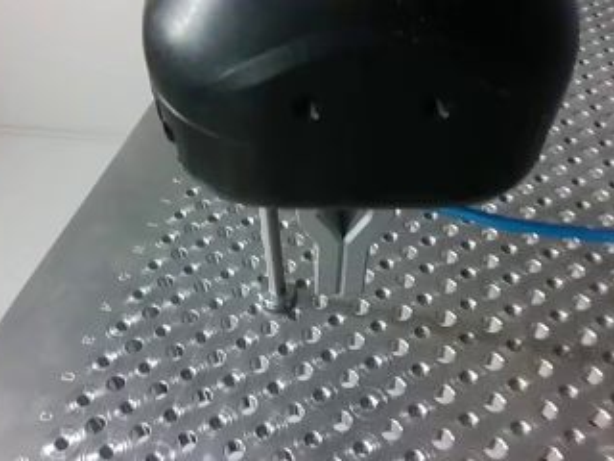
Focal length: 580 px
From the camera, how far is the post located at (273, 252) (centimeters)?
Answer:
approximately 26.2 centimeters
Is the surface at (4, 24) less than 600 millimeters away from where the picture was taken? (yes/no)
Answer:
no
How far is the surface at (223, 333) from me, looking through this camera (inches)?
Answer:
approximately 10.8 inches
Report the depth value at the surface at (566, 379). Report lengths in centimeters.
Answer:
approximately 24.9 centimeters
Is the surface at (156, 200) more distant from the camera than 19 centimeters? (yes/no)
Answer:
yes
